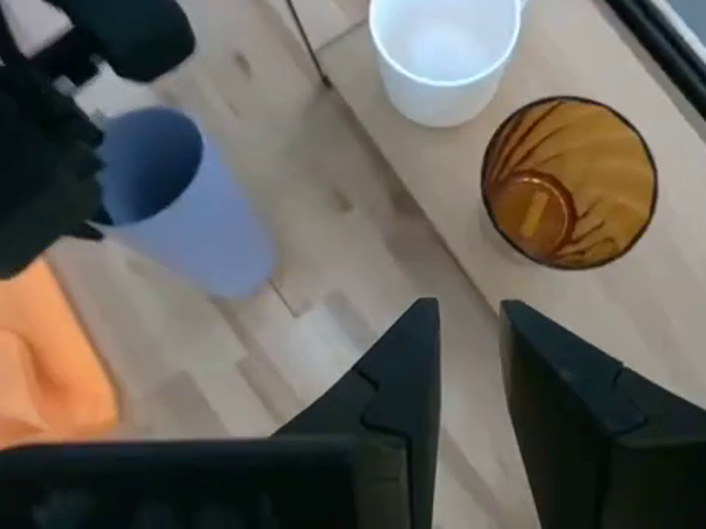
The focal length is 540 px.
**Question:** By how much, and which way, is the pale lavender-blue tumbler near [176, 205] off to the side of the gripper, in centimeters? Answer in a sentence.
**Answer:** The lateral offset of the pale lavender-blue tumbler near [176, 205] from the gripper fingertips is 13.9 centimetres left.

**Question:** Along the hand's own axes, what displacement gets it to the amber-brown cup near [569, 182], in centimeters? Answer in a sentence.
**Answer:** In the end effector's own frame, reaching the amber-brown cup near [569, 182] takes a move of 8.4 centimetres right, 4.3 centimetres down and 26.0 centimetres forward.

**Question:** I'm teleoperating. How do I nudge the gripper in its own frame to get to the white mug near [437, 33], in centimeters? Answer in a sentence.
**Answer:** Using the gripper's own axes, the move from the fingertips to the white mug near [437, 33] is 0.6 centimetres left, 5.2 centimetres up and 30.9 centimetres forward.

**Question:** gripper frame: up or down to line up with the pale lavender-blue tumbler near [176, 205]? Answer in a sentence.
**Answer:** In the gripper's own frame, pointing straight at the pale lavender-blue tumbler near [176, 205] requires the gripper to move down.

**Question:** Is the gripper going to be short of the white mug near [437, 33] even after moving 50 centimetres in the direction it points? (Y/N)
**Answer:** N

